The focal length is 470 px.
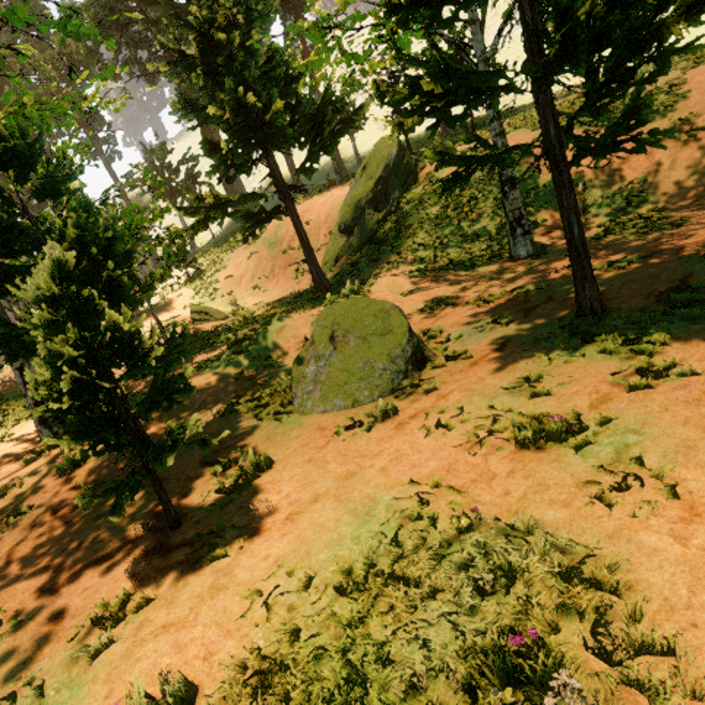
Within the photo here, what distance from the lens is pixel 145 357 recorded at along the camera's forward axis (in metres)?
5.45

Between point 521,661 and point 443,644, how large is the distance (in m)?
0.63

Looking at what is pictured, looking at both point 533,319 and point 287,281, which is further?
point 287,281

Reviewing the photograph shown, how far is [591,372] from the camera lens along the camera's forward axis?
6462mm

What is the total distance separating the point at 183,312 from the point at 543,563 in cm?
2578

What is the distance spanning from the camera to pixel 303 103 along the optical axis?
19379 mm

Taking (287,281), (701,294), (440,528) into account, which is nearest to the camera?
(440,528)

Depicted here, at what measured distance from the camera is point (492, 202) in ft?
56.5

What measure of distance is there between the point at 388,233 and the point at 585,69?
1421 cm

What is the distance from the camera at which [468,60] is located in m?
12.5

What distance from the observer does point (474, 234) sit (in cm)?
1641

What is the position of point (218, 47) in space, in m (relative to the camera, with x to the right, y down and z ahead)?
(-4.48, -9.98, 15.43)

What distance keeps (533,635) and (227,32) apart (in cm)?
1845

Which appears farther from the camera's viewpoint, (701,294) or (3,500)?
(3,500)

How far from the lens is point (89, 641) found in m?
4.27

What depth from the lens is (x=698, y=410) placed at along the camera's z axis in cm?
499

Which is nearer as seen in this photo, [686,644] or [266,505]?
[686,644]

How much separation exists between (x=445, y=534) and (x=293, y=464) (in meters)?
2.81

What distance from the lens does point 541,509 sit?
428 centimetres

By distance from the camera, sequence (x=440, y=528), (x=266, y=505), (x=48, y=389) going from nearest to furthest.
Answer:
(x=440, y=528)
(x=48, y=389)
(x=266, y=505)

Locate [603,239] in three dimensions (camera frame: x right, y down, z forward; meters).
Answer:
(6.51, -2.95, 13.21)

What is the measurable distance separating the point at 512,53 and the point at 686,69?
109 ft

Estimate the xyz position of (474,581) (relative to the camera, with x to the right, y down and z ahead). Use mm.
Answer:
(911, 1754, 3611)
